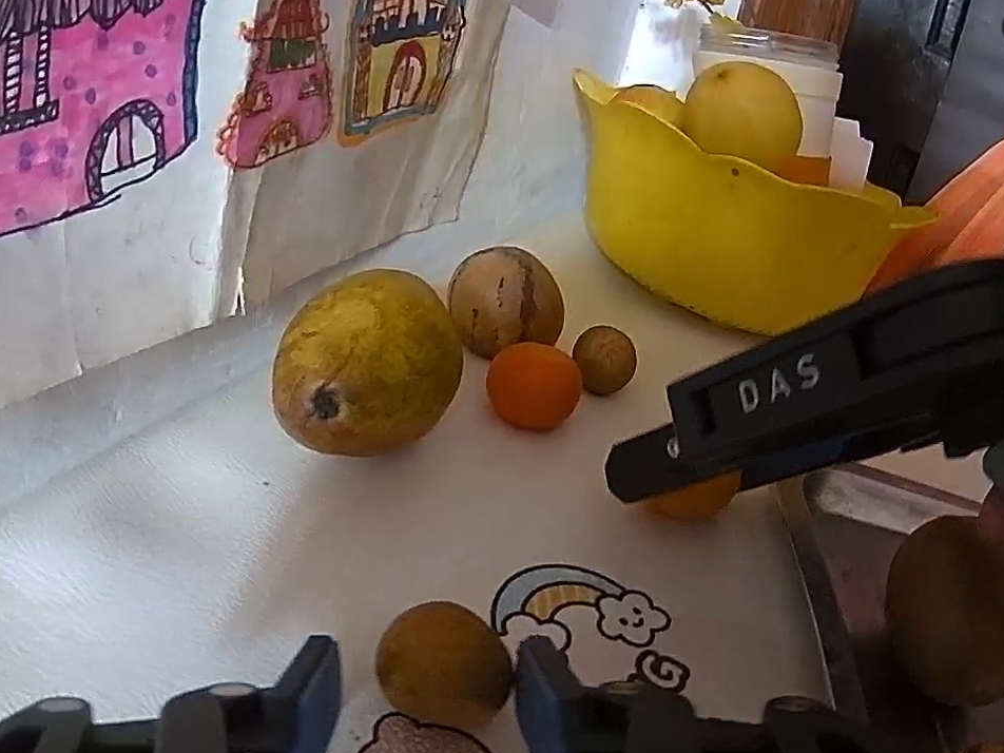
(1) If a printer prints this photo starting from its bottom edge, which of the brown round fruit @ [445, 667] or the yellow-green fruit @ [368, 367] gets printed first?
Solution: the brown round fruit
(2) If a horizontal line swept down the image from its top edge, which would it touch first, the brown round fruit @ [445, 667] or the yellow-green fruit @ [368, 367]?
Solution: the yellow-green fruit
